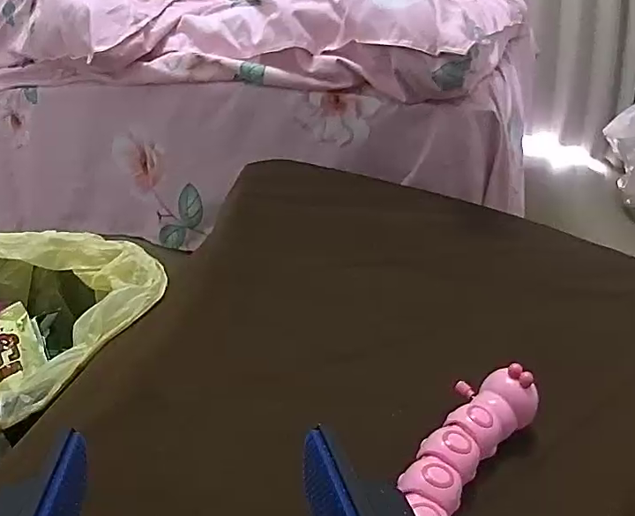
Question: Of pixel 22,194 and pixel 108,160, which one is farther from the camera?
Answer: pixel 22,194

Question: Could you estimate how far pixel 287,469 is from the camera in cm?
Answer: approx. 26.7 centimeters

Question: Pixel 520,349 to pixel 108,160, how far in cm?
Answer: approx. 68.1 centimeters

Question: Which one is less deep in the scene, pixel 520,349 or pixel 76,385?
Answer: pixel 76,385

